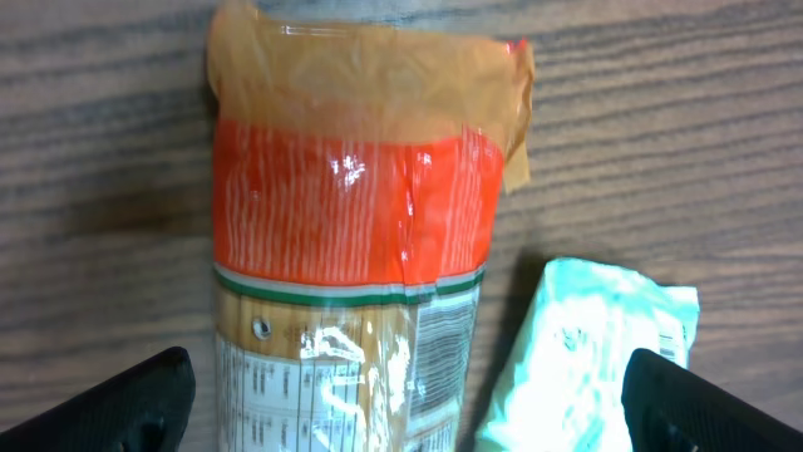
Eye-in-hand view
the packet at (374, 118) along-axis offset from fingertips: 3 cm
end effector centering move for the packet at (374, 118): Left by 1 cm, up by 5 cm
